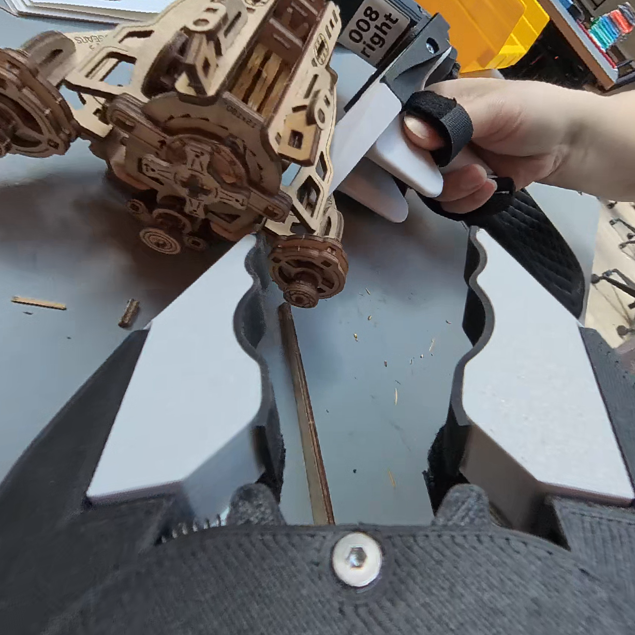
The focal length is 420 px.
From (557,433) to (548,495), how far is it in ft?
0.035

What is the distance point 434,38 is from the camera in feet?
0.596

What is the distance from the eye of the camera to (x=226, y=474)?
0.241 ft

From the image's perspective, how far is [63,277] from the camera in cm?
14.1

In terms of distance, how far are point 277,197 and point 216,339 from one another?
0.167 ft

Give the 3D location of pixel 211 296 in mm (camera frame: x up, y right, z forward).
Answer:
(6, -24, 105)

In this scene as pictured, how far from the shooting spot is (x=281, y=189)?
4.97 inches

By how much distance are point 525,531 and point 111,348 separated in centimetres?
12.3

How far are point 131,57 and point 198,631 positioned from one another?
134 millimetres

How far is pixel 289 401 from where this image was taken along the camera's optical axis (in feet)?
0.545

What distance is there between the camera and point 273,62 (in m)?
0.122

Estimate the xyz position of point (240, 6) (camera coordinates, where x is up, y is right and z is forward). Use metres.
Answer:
(0.085, -0.020, 0.108)

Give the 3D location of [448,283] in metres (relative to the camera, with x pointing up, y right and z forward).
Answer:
(0.023, 0.088, 0.263)

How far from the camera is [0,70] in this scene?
106 millimetres

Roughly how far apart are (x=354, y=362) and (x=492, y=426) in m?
0.123

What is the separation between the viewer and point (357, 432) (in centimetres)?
17.7

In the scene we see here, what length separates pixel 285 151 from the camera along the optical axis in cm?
10.9
